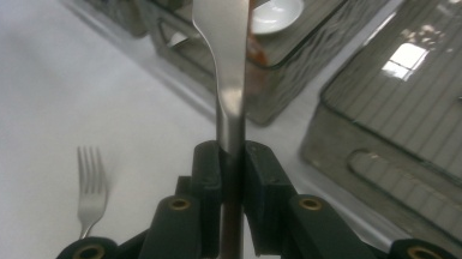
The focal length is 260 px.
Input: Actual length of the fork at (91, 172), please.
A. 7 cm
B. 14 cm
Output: A. 7 cm
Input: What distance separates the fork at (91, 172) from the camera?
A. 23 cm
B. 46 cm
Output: A. 23 cm
